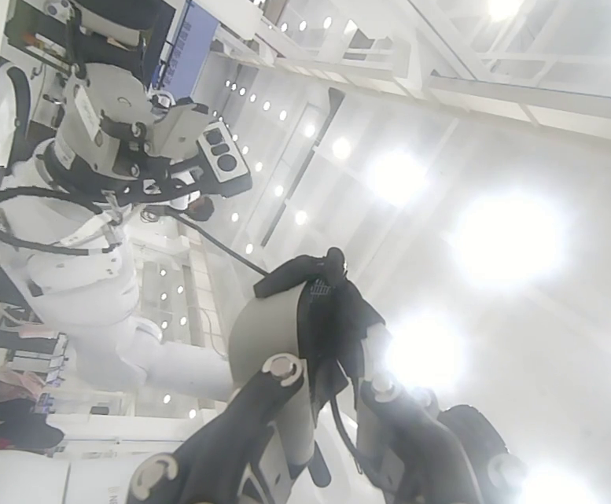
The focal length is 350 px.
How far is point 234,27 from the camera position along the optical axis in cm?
602.3

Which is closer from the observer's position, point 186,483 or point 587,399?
point 186,483

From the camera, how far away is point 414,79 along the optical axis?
511.7cm

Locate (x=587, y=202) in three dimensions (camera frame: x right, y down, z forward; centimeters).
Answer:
(265.7, -44.0, 311.2)

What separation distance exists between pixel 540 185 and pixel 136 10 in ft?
13.817

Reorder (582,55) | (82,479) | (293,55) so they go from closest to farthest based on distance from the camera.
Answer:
1. (82,479)
2. (582,55)
3. (293,55)

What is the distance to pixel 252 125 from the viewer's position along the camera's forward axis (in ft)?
24.956

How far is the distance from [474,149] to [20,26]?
428.9 cm

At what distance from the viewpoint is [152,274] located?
6.282 metres

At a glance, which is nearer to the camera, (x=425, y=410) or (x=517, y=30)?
(x=425, y=410)

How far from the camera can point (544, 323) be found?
3.143 m

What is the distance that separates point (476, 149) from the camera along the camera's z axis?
14.435 feet

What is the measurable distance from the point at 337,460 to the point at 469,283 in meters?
4.057

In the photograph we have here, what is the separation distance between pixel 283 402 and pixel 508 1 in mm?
5675

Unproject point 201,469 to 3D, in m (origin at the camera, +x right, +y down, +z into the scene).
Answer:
(-0.020, 0.044, 0.067)

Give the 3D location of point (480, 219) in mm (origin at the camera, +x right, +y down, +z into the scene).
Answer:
(2128, -349, 4078)

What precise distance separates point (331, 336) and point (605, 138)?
165.82 inches

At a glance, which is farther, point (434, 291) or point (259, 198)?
point (259, 198)

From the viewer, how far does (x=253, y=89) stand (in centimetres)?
761.7

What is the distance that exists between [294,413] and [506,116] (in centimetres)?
493.1

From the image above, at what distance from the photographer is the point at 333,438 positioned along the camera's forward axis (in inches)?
17.98

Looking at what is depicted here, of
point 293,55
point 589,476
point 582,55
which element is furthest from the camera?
point 293,55

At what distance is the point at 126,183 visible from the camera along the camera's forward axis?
1.054 ft
